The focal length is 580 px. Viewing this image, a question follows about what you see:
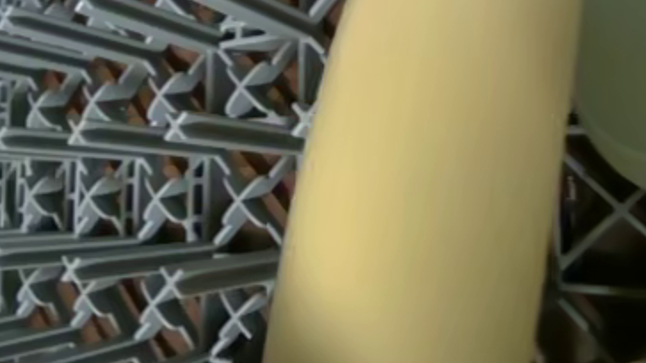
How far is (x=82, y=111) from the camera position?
13.71 inches

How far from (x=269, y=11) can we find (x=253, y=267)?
0.356ft

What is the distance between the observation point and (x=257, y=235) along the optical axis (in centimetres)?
27.7

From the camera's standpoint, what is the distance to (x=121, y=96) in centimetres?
32.6

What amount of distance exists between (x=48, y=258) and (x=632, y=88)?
0.311 m

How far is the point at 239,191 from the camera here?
27.4cm

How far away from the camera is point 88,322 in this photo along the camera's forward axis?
0.333m

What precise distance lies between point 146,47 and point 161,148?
86 mm

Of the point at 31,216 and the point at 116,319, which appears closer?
the point at 116,319

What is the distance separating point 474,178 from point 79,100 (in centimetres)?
33.5

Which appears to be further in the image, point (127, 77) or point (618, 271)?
point (127, 77)

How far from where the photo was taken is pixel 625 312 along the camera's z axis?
19.9 centimetres

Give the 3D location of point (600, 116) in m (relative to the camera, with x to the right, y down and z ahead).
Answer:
(0.067, -0.016, 0.138)

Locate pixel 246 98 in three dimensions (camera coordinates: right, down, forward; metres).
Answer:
(-0.037, -0.040, 0.275)

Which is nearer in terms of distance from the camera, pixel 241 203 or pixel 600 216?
pixel 600 216

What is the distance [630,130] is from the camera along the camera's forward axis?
13.1cm

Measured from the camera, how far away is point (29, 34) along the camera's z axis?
0.848 ft

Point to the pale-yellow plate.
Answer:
[431, 150]
